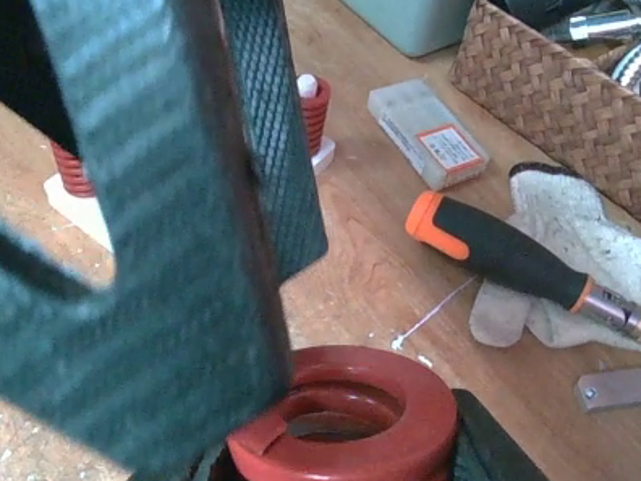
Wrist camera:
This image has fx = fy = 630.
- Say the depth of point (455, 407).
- The camera is 8.4 centimeters from point (455, 407).
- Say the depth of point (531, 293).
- The camera is 38.9 centimeters from point (531, 293).
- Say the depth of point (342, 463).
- The camera is 6.9 centimeters from point (342, 463).
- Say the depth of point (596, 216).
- The camera is 43.8 centimeters from point (596, 216).
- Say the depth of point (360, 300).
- The camera is 39.3 centimeters from point (360, 300).
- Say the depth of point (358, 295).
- The camera is 39.4 centimeters from point (358, 295).
